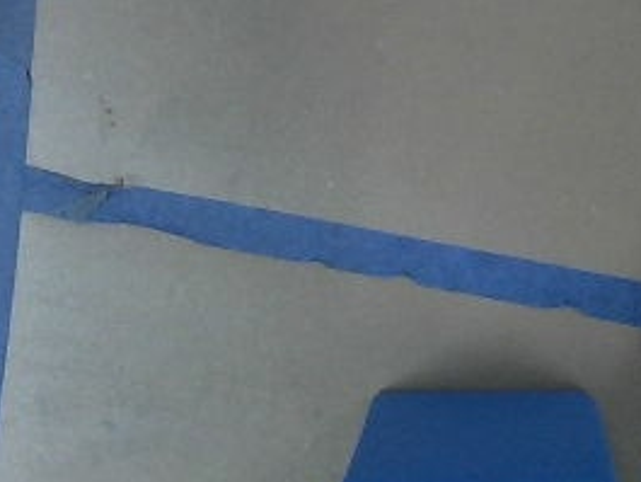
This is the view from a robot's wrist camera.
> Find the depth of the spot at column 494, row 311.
~23.4 cm
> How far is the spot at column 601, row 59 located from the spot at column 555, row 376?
~6.7 cm
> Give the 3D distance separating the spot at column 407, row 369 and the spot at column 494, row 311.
~2.3 cm
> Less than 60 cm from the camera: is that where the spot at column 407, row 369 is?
yes
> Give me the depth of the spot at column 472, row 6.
~22.1 cm
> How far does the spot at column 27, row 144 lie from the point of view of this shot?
~24.2 cm
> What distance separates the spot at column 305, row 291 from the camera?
~23.9 cm
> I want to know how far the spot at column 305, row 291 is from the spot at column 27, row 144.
~6.4 cm
